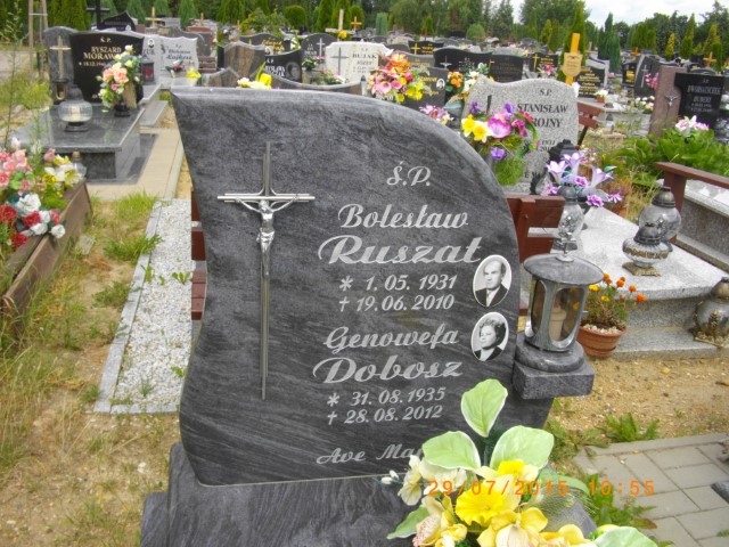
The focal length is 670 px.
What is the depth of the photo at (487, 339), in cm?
153.8
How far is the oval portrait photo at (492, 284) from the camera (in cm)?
150.4
